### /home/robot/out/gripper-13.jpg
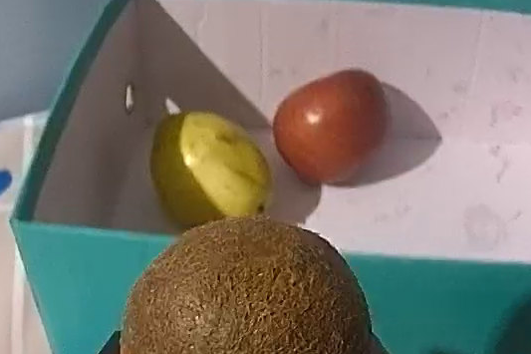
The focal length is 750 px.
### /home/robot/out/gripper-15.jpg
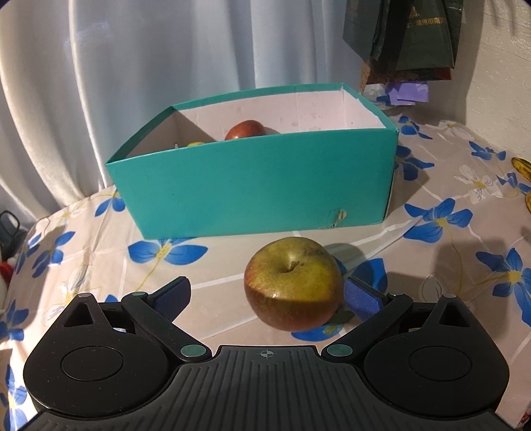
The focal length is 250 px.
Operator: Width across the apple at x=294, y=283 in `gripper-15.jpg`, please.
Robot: I'd put it at 2.5 inches.
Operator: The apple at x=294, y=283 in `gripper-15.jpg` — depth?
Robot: The depth is 5.7 inches.
